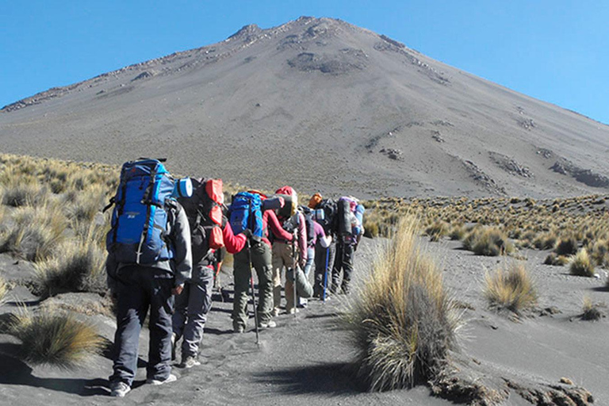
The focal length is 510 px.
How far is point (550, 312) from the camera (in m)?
8.133
